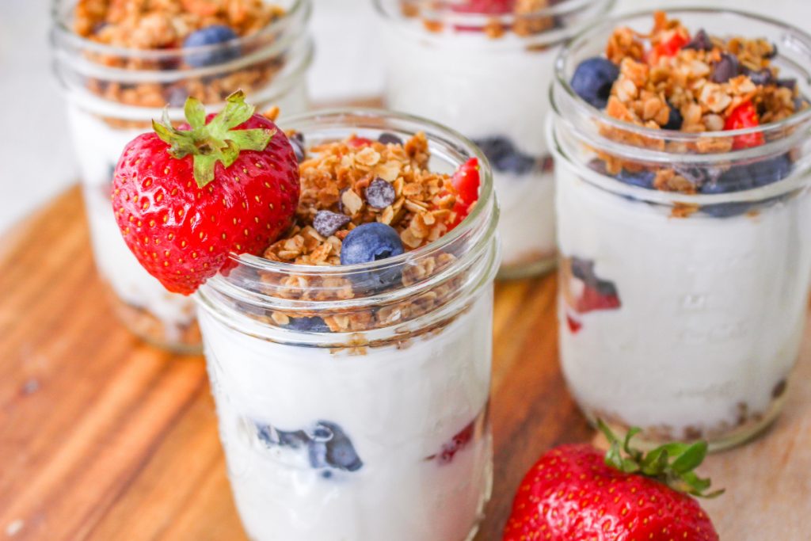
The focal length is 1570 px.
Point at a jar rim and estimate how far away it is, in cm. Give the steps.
Pixel: (407, 256)
Edge pixels: (215, 277), (487, 163)
Apparent size = sqrt((487 - 215)^2 + (277 - 163)^2) = 295 px
Real size: about 7.1 cm
Distance = focal length * real size / apparent size = 1570 * 7.1 / 295 = 37.8 cm
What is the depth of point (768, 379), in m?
0.458
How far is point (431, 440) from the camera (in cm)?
39.1
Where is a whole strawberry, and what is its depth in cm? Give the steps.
Pixel: (205, 192)
Edge pixels: (131, 249), (281, 132)
Apparent size = sqrt((281 - 131)^2 + (249 - 132)^2) = 190 px
Real size: about 4.4 cm
Distance = focal length * real size / apparent size = 1570 * 4.4 / 190 = 36.4 cm
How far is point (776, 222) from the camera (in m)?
0.423
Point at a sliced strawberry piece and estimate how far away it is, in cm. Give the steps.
Pixel: (466, 189)
Edge pixels: (451, 229), (472, 158)
Apparent size = sqrt((472 - 451)^2 + (229 - 158)^2) = 74 px
Real size: about 1.8 cm
Distance = focal length * real size / apparent size = 1570 * 1.8 / 74 = 38.2 cm
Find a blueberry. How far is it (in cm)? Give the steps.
Pixel: (371, 244)
Edge pixels: (340, 251), (399, 237)
Apparent size = sqrt((399 - 340)^2 + (251 - 237)^2) = 61 px
Real size: about 1.4 cm
Distance = focal length * real size / apparent size = 1570 * 1.4 / 61 = 36.0 cm
